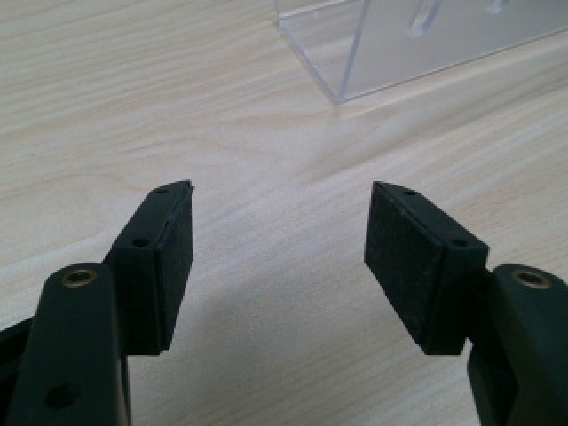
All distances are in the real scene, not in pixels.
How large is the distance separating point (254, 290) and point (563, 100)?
0.169 meters

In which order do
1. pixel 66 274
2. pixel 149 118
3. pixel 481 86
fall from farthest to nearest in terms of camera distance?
pixel 481 86 → pixel 149 118 → pixel 66 274

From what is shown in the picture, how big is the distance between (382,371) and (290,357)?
0.092ft

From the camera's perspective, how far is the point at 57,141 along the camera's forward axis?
0.503 feet

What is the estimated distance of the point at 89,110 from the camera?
0.534 feet

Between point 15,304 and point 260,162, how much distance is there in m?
0.101

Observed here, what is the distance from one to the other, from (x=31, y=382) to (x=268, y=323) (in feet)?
0.281

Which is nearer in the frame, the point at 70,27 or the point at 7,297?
the point at 7,297

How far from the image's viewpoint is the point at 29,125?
0.513 ft

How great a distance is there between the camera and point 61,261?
0.422 ft

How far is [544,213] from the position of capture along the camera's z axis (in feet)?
0.501

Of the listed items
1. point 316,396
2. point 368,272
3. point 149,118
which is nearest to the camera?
point 316,396

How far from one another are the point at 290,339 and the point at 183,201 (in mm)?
60

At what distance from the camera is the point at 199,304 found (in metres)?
0.126

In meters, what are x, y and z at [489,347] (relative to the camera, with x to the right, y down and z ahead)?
(0.037, 0.024, 0.072)

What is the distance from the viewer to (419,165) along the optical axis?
6.36 inches

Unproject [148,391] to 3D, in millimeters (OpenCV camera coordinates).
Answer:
(-41, 53, 112)

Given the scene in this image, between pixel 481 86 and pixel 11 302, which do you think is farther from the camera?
pixel 481 86

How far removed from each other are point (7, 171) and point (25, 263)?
44mm

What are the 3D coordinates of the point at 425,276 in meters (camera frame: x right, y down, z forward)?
(0.029, 0.013, 0.081)

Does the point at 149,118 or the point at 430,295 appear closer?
the point at 430,295

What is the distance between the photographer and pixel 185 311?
124 mm

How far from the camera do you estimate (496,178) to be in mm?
161
